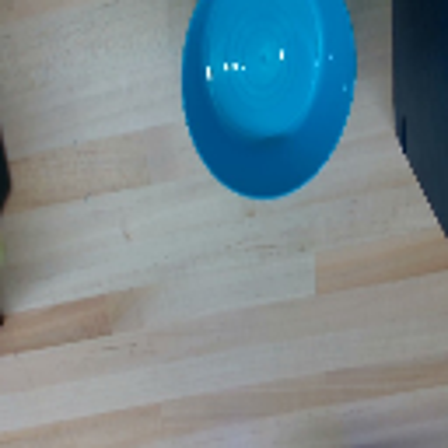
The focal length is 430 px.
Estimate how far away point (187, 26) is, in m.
0.293
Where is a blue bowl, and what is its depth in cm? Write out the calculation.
Location: (271, 92)
Edges: (183, 99), (351, 99)
Size in the image = 351 - 183 = 168 px
Actual size ≈ 11.2 cm
Distance from the camera = focal length * actual size / size in the image = 430 * 11.2 / 168 = 28.7 cm
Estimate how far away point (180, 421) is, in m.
0.418
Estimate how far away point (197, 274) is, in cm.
36.0
